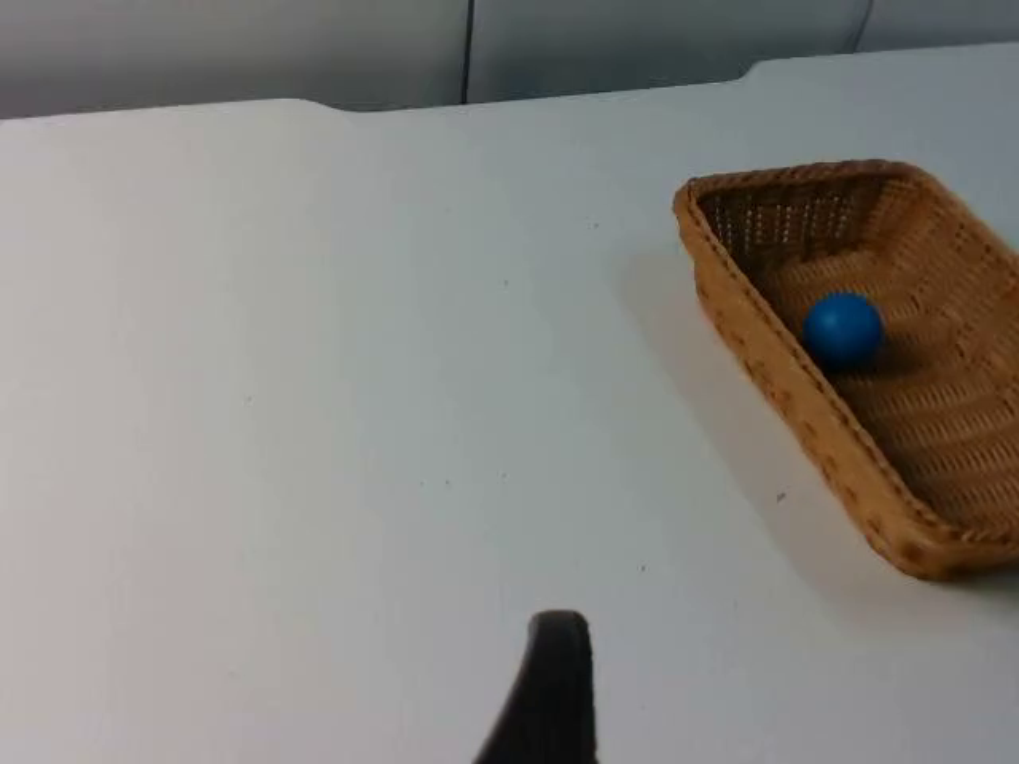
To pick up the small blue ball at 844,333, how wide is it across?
Approximately 4.4cm

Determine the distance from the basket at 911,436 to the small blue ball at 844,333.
Approximately 7.0cm

